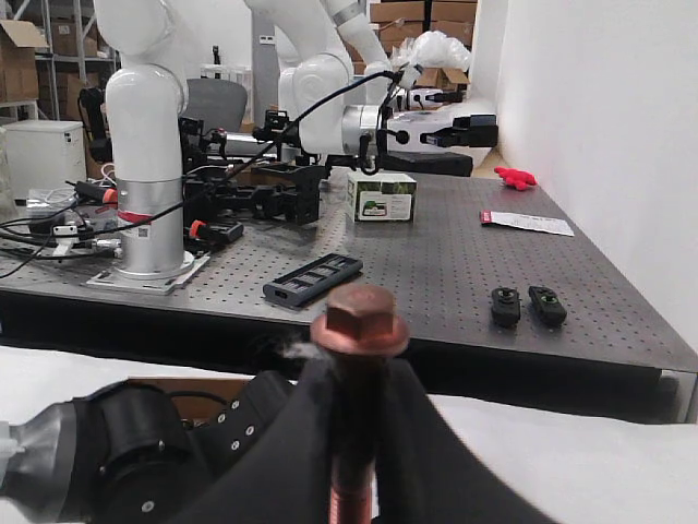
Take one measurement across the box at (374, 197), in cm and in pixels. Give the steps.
Real size ≈ 15.7 cm
Opposite edges: (347, 197), (414, 197)
Size in the image = 414 - 347 = 67 px
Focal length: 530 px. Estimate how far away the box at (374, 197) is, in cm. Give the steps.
Depth = focal length · real size / size in the image = 530 · 15.7 / 67 = 124.2 cm
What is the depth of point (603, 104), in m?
1.20
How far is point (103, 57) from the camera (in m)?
4.80
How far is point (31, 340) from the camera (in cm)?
79.6
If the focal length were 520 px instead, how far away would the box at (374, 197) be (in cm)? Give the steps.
Depth = focal length · real size / size in the image = 520 · 15.7 / 67 = 121.9 cm
